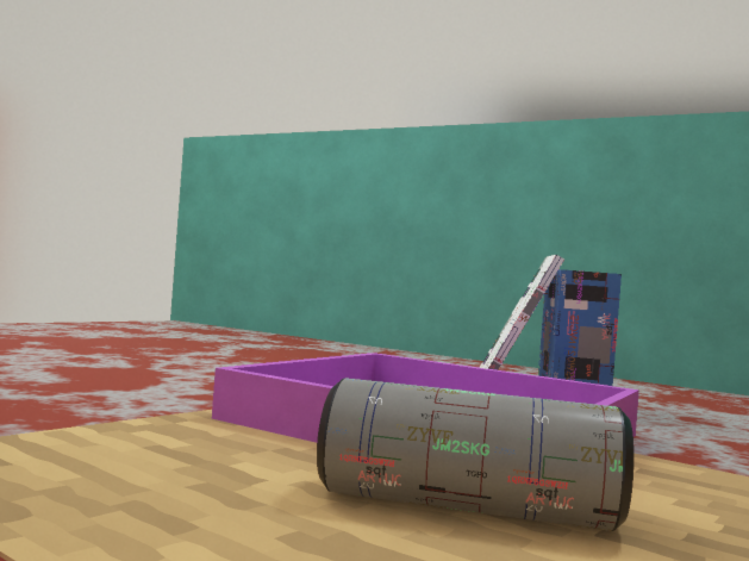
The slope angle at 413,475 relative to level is 72°.
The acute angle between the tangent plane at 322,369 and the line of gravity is 0°.
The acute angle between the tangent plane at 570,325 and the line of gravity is 0°.
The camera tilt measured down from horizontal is 0°.
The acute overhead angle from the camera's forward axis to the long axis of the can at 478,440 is 78°.
